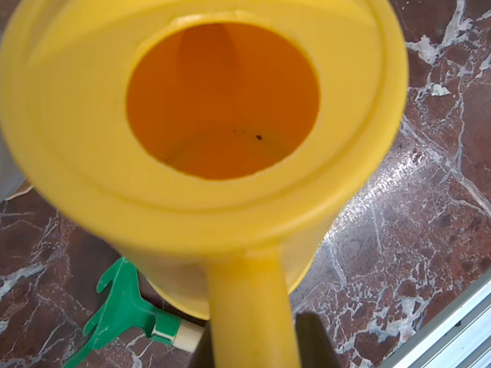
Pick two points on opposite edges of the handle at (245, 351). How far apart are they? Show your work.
Real size ≈ 1.3 cm
Edges: (213, 356), (296, 345)
Apparent size = sqrt((296 - 213)^2 + (356 - 345)^2) = 84 px
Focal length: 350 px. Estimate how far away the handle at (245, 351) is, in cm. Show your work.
Depth = focal length * real size / apparent size = 350 * 1.3 / 84 = 5.4 cm
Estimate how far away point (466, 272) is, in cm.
30.7
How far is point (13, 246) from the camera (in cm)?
25.4
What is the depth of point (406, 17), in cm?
29.0
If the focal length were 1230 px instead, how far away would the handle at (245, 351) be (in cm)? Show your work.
Depth = focal length * real size / apparent size = 1230 * 1.3 / 84 = 19.0 cm
